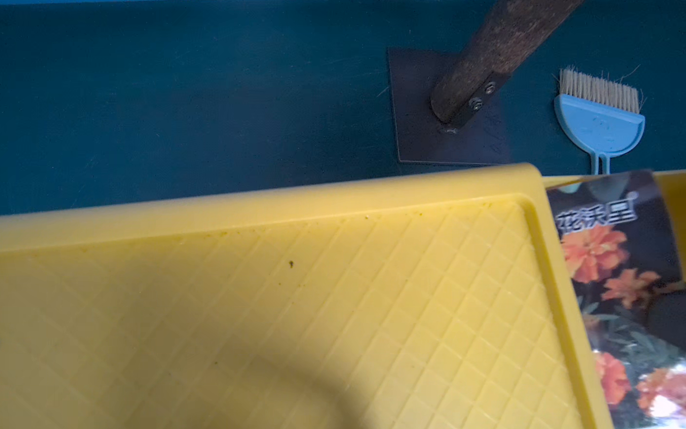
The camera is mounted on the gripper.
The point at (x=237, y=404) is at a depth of 92mm.
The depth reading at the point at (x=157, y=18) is 356mm.
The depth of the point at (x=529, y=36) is 323mm.
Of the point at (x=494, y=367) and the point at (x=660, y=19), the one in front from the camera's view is the point at (x=494, y=367).
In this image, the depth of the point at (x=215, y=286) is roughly 100mm.
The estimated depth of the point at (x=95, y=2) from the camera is 341mm.
